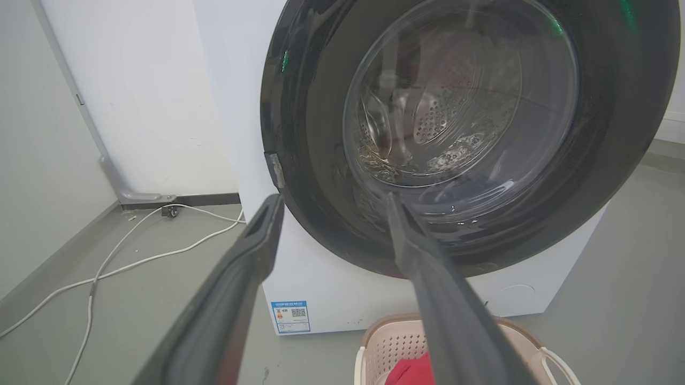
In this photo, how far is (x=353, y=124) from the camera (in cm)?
35.4

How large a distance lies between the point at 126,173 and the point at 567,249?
4.626 feet

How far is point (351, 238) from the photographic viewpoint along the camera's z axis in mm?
398

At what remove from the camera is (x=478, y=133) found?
15.96 inches

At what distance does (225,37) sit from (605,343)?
91.0cm

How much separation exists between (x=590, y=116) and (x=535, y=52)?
11.0cm

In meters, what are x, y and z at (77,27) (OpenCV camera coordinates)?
(-0.814, -0.489, 0.759)

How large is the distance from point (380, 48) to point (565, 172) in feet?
1.029

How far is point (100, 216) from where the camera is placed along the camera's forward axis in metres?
0.964

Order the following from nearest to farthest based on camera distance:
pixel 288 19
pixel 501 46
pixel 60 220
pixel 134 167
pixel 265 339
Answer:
pixel 288 19, pixel 501 46, pixel 265 339, pixel 60 220, pixel 134 167

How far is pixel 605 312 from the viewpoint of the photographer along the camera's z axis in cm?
59.5

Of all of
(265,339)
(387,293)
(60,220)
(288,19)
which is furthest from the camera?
(60,220)

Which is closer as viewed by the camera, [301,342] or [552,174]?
[552,174]

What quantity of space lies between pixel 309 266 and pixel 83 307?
73.0 cm

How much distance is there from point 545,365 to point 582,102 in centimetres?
40.3

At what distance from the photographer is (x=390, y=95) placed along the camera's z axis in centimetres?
35.6

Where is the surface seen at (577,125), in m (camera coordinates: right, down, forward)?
(0.313, -0.078, 0.335)

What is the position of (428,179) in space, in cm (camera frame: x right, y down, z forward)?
(14.5, -0.8, 43.0)

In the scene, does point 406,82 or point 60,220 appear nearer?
point 406,82

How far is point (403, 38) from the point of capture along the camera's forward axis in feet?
1.006

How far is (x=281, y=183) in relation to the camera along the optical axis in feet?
1.101

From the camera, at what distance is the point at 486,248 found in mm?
413

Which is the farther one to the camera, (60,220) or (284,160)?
(60,220)
